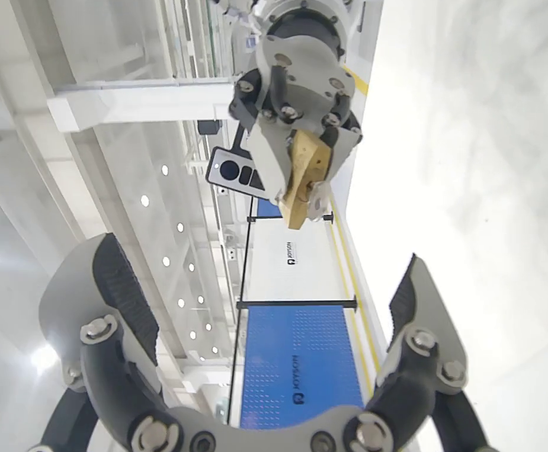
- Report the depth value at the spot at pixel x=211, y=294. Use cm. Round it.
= 585
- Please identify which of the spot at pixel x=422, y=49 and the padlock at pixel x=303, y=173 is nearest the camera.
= padlock at pixel x=303, y=173
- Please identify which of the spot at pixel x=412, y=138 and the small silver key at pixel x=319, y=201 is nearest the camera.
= small silver key at pixel x=319, y=201
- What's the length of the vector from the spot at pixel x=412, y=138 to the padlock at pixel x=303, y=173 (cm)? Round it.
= 35
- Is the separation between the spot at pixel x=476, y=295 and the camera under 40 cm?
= yes
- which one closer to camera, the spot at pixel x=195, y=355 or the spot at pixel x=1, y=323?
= spot at pixel x=1, y=323
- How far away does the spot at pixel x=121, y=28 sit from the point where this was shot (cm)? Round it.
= 419
